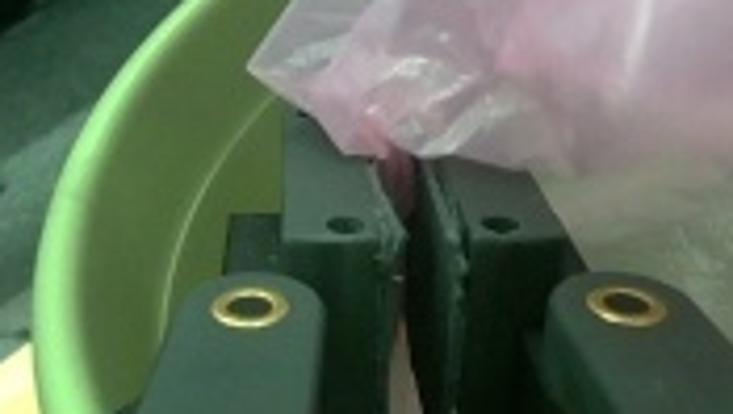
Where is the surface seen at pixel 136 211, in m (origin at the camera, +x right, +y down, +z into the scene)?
(-0.045, 0.001, 0.174)

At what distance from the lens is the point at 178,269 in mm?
185

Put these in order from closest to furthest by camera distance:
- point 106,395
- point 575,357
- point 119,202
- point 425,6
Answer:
point 575,357 → point 425,6 → point 106,395 → point 119,202

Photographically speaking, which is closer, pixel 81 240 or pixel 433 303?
pixel 433 303

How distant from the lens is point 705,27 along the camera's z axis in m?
0.095

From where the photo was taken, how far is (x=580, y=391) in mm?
71

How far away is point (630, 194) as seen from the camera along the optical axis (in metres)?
0.103

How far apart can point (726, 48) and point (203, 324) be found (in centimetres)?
6.1

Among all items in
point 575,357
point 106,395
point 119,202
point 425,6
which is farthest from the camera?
point 119,202

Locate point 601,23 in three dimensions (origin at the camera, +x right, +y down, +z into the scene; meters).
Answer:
(0.024, -0.019, 0.096)

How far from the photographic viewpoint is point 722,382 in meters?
0.067

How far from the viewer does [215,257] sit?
198 mm

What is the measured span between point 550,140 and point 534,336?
25 millimetres

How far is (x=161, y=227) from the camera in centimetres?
18.2

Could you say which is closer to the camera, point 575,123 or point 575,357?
point 575,357

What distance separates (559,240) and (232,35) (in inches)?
5.29

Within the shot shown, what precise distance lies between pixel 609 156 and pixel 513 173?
0.012 meters

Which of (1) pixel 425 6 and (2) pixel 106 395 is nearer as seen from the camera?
(1) pixel 425 6

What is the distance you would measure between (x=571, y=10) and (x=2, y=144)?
176.2 centimetres

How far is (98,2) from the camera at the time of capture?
2.010 m

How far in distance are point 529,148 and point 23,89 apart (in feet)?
6.175

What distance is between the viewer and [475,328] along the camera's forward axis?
0.277 ft

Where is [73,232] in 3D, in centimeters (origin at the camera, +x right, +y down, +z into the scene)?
(-5.0, 0.4, 15.2)
